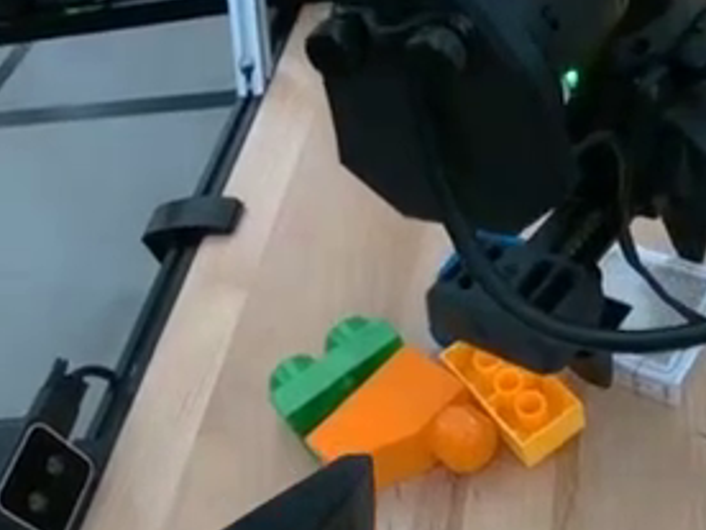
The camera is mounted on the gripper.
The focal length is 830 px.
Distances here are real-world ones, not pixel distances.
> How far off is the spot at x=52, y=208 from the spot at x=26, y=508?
1865 millimeters
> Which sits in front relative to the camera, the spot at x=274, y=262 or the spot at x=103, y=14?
the spot at x=274, y=262
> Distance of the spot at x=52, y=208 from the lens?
2132 millimeters
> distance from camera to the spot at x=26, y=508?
371 millimeters
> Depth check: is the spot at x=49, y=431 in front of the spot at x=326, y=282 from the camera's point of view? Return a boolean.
true
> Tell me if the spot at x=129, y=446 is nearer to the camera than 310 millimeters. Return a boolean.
false
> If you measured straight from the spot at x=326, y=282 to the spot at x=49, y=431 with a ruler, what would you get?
153 millimeters
